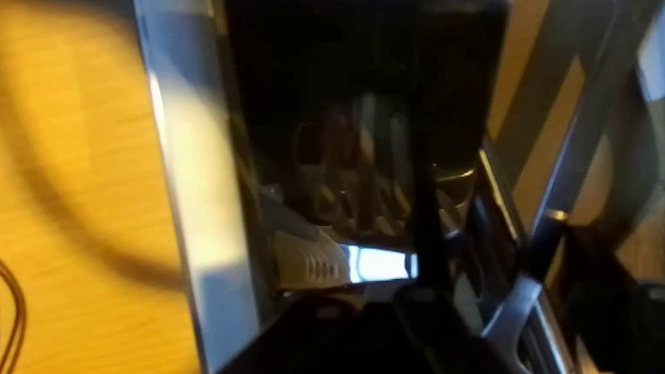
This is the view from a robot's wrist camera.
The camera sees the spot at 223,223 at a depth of 14.3 centimetres.
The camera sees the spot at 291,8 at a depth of 12.7 centimetres.
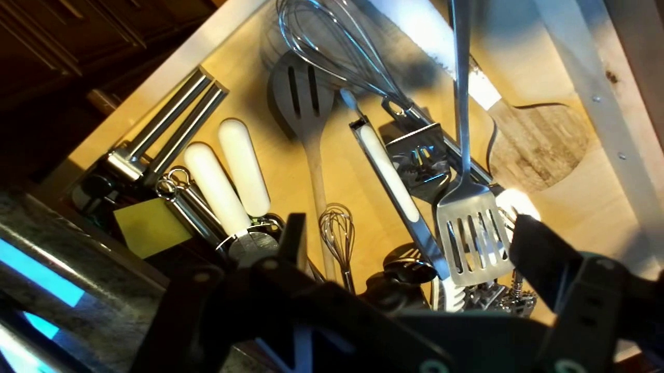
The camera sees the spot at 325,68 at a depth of 35.9 centimetres.
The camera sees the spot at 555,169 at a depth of 41.4 centimetres.
